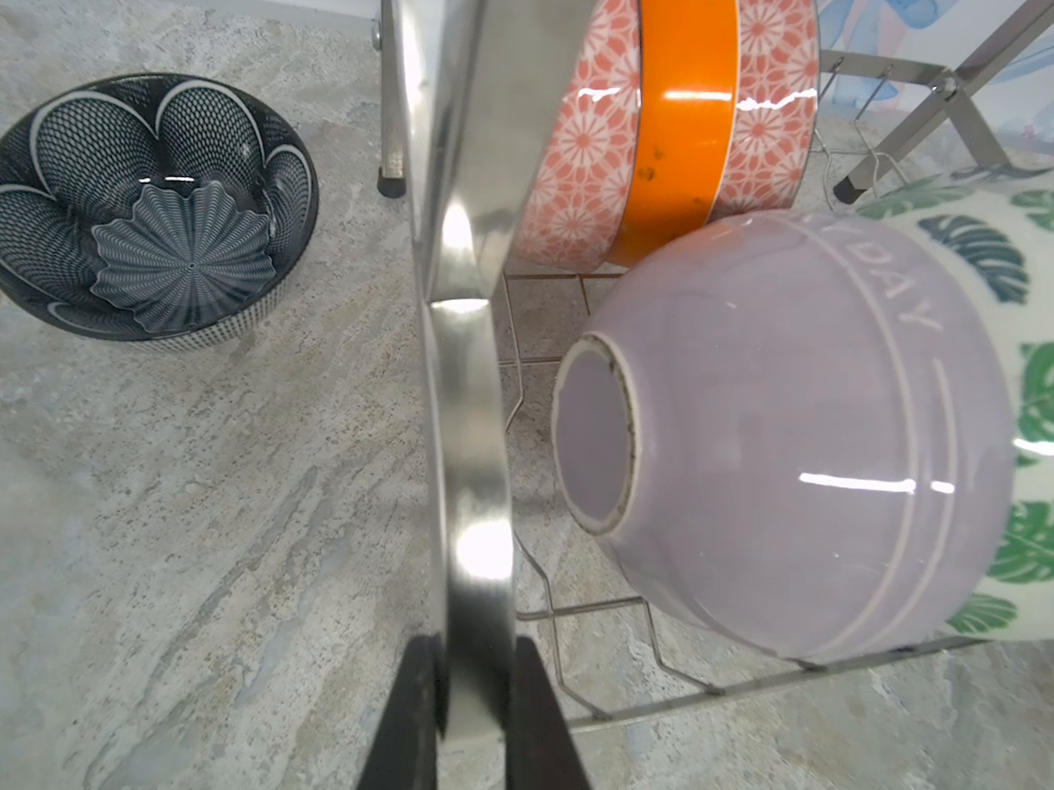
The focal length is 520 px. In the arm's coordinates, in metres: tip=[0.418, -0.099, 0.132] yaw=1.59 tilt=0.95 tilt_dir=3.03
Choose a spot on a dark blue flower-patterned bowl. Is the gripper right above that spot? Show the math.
Dark blue flower-patterned bowl: pixel (144, 194)
Where the gripper would land: (477, 667)
Gap right in the image ≈ -0.133 m
Gap up in the image ≈ 0.174 m
Image right, in the arm's axes = (cos(yaw), sin(yaw)) = (cos(1.59), sin(1.59)) = (-0.019, 1.000)
Image up, in the arm's axes = (-sin(yaw), cos(yaw)) = (-1.000, -0.019)
Move = gap right × image right + gap up × image up = -0.133 × (-0.019, 1.000) + 0.174 × (-1.000, -0.019) = (-0.171, -0.136) m
Goal = tip + move = (0.418, -0.099) + (-0.171, -0.136) = (0.247, -0.235) m
Distance to move = √((-0.171)² + (-0.136)²) = 0.218 m
Lined up (within 0.02 m)? 0.218 ≥ 0.02, so no
